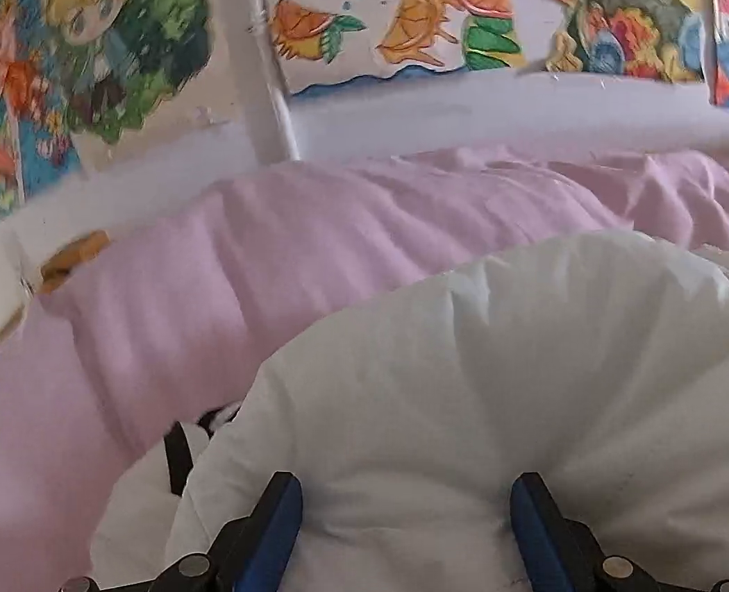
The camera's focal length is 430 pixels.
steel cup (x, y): not in this picture
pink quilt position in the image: [332, 239]
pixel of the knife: can't see any knife
